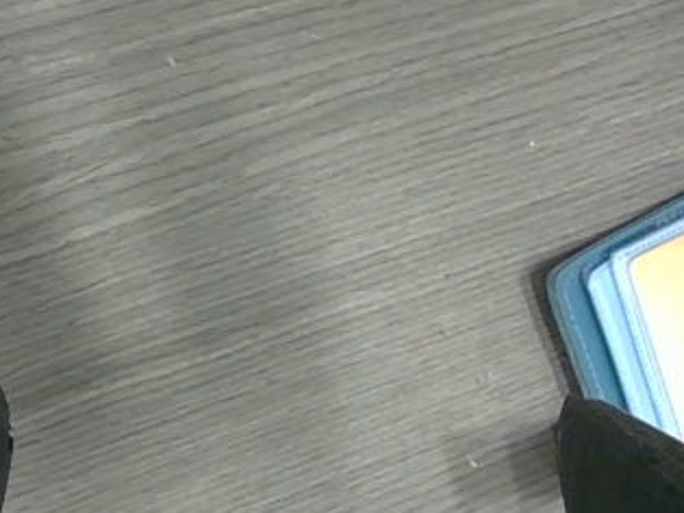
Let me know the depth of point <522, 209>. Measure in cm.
around 25.2 centimeters
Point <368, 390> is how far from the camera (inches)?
around 9.4 inches
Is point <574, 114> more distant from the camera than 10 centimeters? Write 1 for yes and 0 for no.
1
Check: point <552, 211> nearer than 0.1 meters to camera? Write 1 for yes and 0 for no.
0
